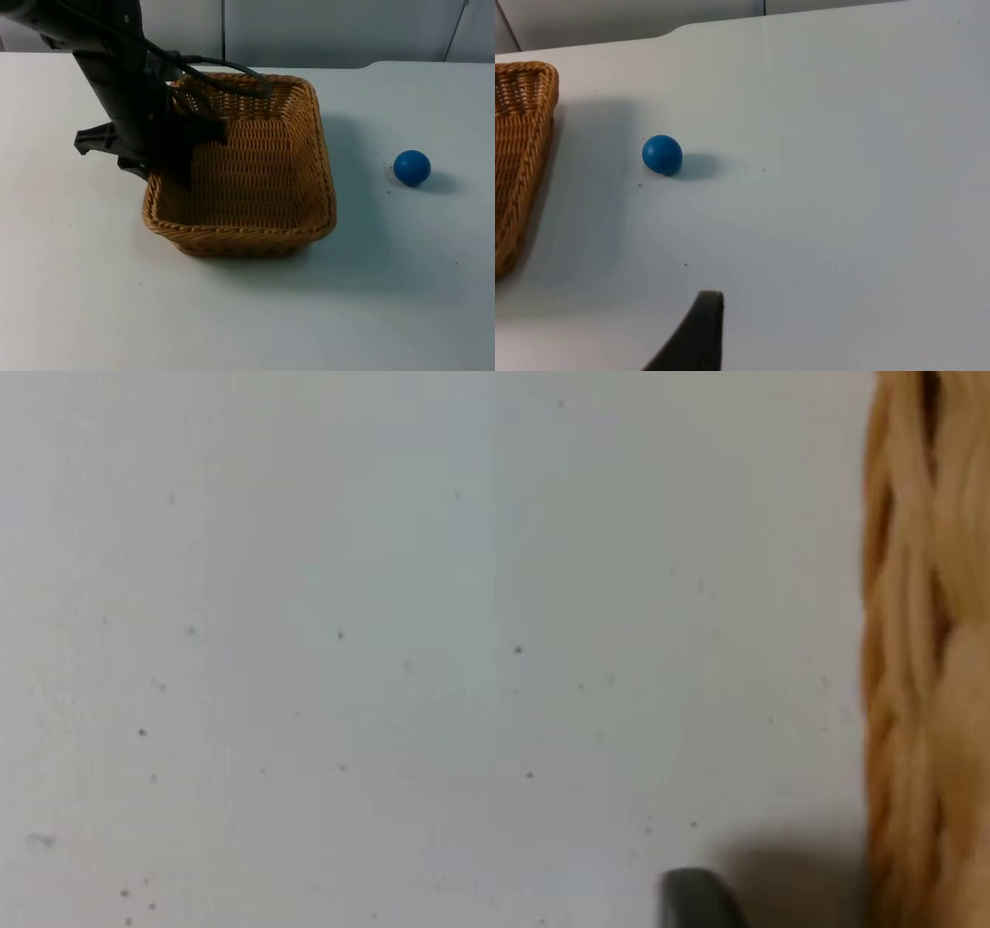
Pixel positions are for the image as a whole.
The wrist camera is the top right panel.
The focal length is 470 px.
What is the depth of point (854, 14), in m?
0.727
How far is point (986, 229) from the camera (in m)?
0.448
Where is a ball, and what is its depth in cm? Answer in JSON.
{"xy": [662, 153], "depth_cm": 49.0}
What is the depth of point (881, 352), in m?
0.377
